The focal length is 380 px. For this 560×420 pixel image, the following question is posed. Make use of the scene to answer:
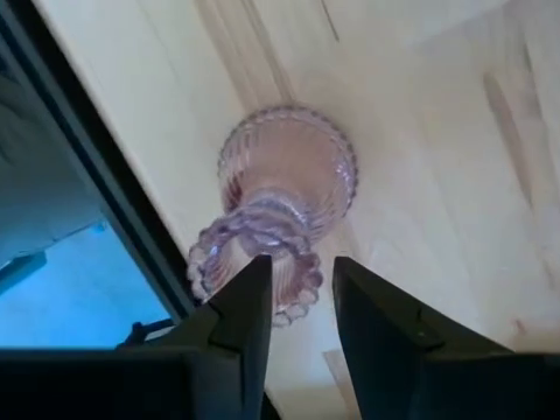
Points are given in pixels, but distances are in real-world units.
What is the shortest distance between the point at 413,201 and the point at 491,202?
0.04m

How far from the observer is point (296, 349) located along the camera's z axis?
23.0cm

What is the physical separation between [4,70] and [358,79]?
1.625ft

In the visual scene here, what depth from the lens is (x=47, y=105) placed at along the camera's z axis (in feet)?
0.61

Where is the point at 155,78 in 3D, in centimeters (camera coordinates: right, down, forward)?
(-5.8, -6.1, 17.5)

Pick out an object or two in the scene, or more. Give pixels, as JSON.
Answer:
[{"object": "ribbed dusty-pink glass candle holder", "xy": [279, 198]}]

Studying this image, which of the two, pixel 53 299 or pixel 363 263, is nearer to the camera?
pixel 363 263

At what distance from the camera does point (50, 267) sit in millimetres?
1268

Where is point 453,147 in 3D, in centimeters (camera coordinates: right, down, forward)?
(7.7, -2.8, 17.0)

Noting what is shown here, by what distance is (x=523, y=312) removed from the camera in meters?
0.20

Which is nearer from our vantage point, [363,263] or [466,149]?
[466,149]

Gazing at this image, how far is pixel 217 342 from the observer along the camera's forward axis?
0.197 ft

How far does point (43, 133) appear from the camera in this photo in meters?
0.44

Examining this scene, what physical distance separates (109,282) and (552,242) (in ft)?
4.29

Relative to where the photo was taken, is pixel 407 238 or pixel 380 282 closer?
pixel 380 282

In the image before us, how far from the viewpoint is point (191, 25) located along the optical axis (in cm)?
16.3

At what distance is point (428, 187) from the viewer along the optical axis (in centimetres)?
17.9

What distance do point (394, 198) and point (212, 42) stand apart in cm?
11.0
